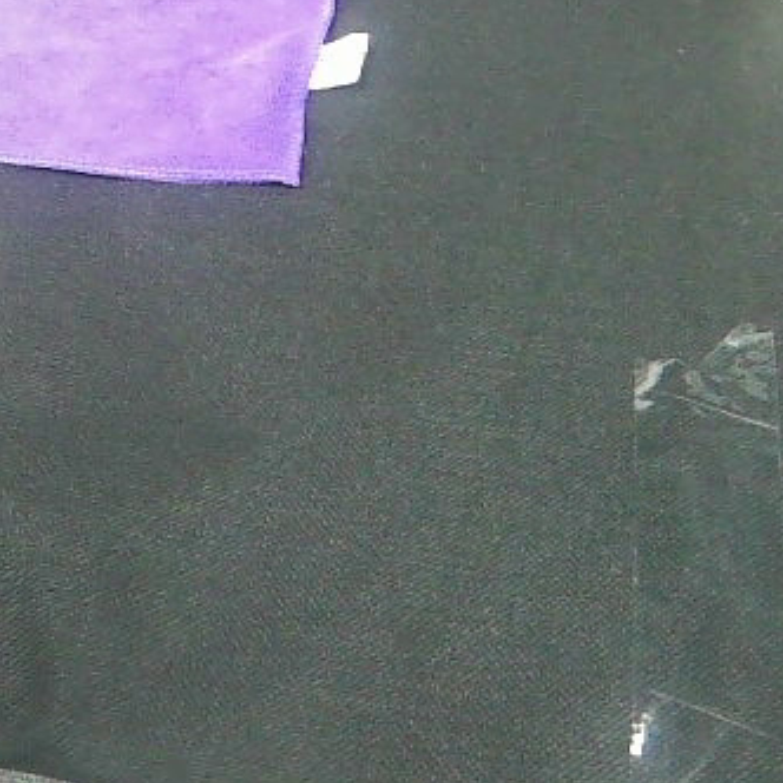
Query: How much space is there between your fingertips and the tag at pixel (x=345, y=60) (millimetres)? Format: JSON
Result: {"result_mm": 363}
